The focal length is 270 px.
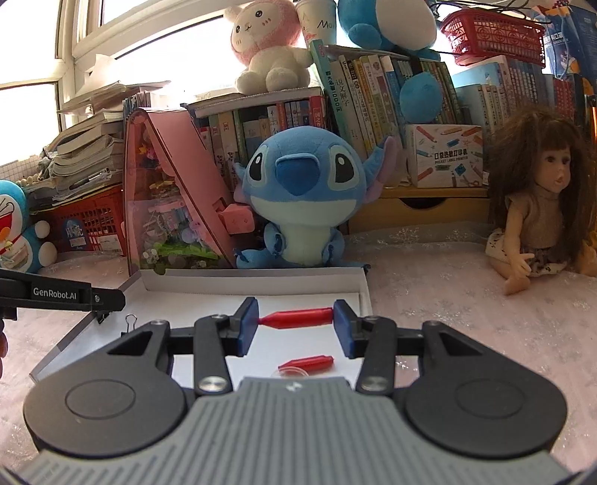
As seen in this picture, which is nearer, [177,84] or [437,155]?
[437,155]

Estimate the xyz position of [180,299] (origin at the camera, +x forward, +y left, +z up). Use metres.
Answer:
(0.326, 0.145, -0.078)

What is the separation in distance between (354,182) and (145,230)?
0.289 metres

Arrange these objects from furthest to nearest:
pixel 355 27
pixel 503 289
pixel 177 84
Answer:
pixel 177 84
pixel 355 27
pixel 503 289

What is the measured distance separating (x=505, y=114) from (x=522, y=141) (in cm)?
13.2

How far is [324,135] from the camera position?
30.0cm

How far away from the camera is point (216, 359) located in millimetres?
67

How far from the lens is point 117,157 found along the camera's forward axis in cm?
40.4

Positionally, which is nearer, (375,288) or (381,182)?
(375,288)

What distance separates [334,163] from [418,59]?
26.5 cm

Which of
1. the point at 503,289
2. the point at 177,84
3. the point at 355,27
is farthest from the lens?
the point at 177,84

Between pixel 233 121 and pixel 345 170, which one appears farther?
pixel 233 121

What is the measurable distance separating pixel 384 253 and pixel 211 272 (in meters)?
0.233

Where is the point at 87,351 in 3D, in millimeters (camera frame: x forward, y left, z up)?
(227, 230, -126)

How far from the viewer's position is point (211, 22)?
1.624 ft

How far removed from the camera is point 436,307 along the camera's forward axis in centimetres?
26.1

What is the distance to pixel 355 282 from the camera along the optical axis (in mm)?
299

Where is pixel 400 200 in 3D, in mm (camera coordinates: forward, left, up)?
(389, -157, 54)

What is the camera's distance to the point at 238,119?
41.5 cm

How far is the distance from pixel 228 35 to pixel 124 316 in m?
0.599

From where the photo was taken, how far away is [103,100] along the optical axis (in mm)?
401

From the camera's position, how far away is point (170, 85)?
47.0cm

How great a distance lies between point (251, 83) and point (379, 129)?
0.224 m
